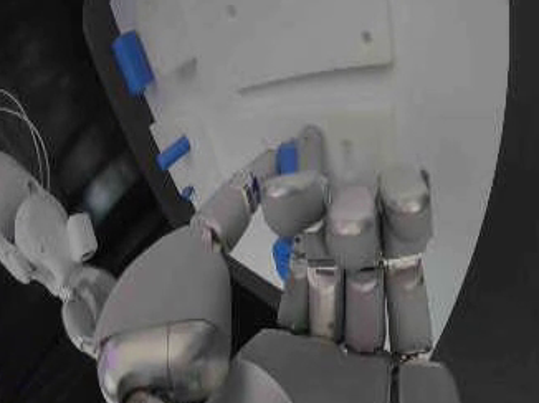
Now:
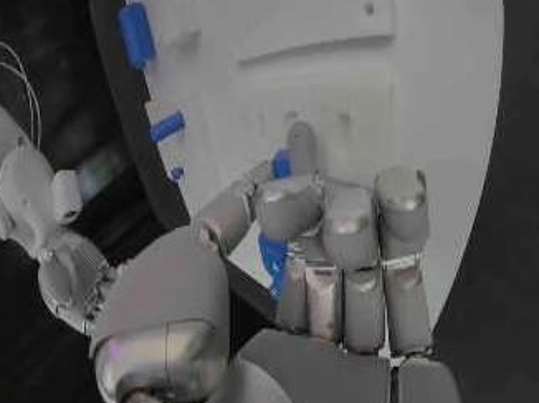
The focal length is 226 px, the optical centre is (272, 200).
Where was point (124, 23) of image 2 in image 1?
[120, 53]
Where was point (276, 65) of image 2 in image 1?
[276, 91]
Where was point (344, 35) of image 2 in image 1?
[342, 63]
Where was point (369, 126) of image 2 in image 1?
[372, 150]
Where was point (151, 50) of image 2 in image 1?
[149, 75]
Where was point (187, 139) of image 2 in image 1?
[195, 162]
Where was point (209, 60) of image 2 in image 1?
[208, 86]
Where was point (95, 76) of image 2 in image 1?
[97, 100]
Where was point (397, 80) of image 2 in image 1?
[398, 103]
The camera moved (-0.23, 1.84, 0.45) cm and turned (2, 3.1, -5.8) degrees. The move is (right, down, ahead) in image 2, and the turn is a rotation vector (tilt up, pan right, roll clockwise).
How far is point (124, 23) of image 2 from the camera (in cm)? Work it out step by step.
Match in image 1: (120, 53)
Lens distortion: too large to triangulate
Depth: about 19.5 cm
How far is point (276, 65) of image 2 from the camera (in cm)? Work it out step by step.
Match in image 1: (276, 91)
Lens distortion: too large to triangulate
Depth: about 13.3 cm
